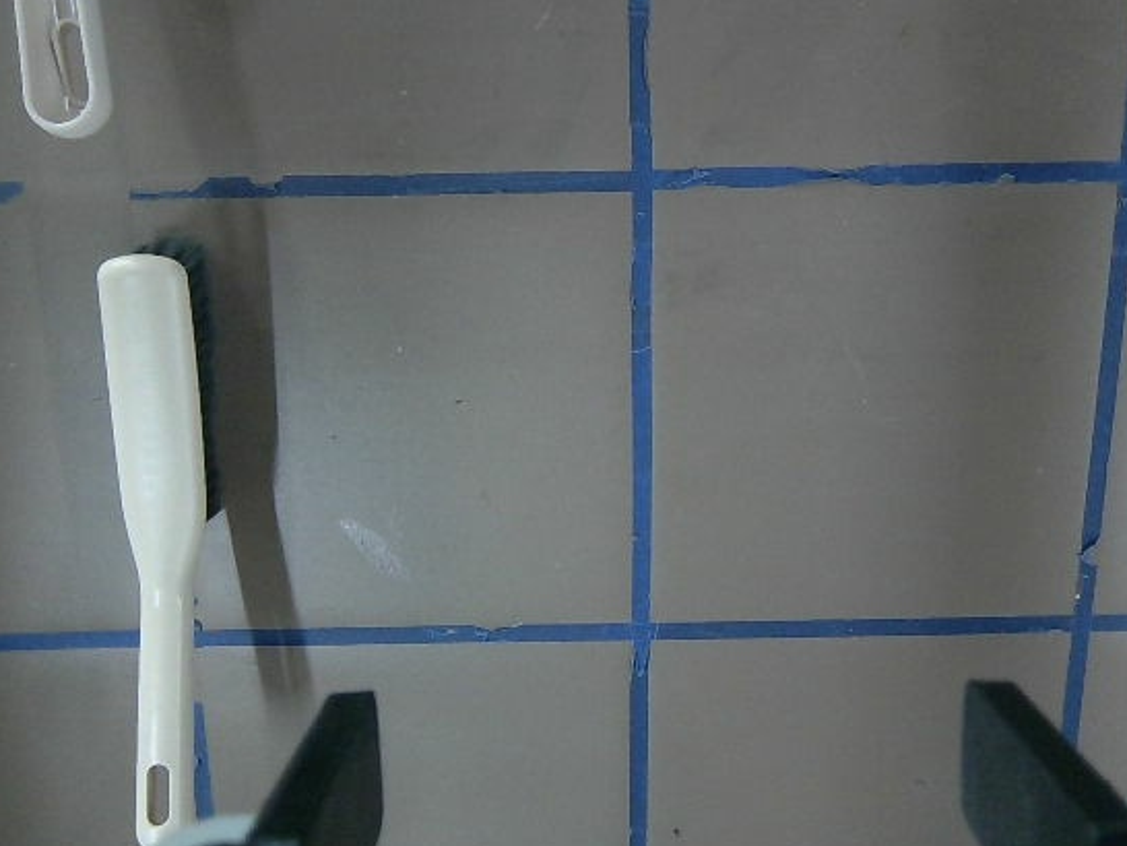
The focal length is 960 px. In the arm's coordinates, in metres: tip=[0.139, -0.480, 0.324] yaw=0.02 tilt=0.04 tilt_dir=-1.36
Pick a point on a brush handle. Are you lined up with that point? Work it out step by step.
Brush handle: at (164, 774)
Going straight down, the gripper lands at: (614, 383)
Offset right in the picture ≈ -0.215 m
Offset up in the picture ≈ -0.165 m
Picture right, in the arm's axes = (cos(yaw), sin(yaw)) = (cos(0.02), sin(0.02)) = (1.000, 0.020)
Picture up, in the arm's axes = (-sin(yaw), cos(yaw)) = (-0.020, 1.000)
Move = offset right × picture right + offset up × picture up = -0.215 × (1.000, 0.020) + (-0.165) × (-0.020, 1.000) = (-0.212, -0.169) m
Goal = tip + move = (0.139, -0.480) + (-0.212, -0.169) = (-0.073, -0.649) m
Distance to move = √((-0.212)² + (-0.169)²) = 0.271 m
Lined up (within 0.02 m)? 0.271 ≥ 0.02, so no
